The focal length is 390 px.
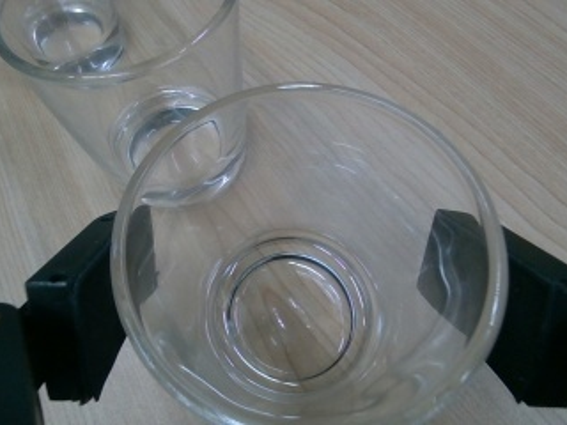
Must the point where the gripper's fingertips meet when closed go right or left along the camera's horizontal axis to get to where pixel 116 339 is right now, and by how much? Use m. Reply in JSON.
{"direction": "left", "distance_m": 0.035}

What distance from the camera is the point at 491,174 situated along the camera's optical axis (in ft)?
0.59

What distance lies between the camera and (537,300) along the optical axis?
0.234 ft

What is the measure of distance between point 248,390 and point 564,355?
88mm

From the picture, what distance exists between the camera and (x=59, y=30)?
0.681 feet

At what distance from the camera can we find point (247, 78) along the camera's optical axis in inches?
8.09

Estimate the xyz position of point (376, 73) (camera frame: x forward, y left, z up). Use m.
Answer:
(0.207, -0.049, 0.073)

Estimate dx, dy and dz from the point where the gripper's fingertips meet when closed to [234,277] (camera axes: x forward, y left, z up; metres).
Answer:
(0.039, 0.019, -0.019)

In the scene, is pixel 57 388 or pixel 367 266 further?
pixel 367 266

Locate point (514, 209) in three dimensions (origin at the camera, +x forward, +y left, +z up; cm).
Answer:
(17.1, -9.7, 0.1)

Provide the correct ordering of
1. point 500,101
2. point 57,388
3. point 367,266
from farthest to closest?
point 500,101 > point 367,266 > point 57,388

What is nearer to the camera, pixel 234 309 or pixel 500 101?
pixel 234 309

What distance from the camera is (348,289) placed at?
145mm

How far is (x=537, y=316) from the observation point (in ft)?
0.23

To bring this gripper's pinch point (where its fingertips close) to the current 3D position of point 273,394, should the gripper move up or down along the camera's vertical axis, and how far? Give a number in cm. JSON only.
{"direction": "down", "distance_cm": 5.2}

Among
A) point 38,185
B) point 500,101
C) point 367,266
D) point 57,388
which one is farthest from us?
point 500,101

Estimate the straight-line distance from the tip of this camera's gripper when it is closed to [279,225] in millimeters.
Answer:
46

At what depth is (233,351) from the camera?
13.4 cm

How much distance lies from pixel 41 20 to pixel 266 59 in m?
0.13

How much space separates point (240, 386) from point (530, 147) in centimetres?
16.6

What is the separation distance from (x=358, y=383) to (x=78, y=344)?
8.8cm

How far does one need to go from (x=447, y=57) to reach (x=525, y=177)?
78 mm

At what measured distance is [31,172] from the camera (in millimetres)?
177

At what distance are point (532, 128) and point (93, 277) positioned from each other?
202mm

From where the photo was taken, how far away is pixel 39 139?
186mm

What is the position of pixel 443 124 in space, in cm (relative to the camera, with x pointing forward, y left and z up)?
(19.2, -7.7, 4.2)
